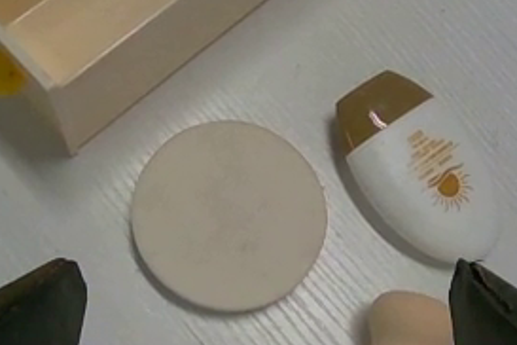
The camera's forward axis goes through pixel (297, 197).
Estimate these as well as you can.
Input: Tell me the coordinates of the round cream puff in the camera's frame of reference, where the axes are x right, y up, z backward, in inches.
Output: -1.2, -0.3, -13.2
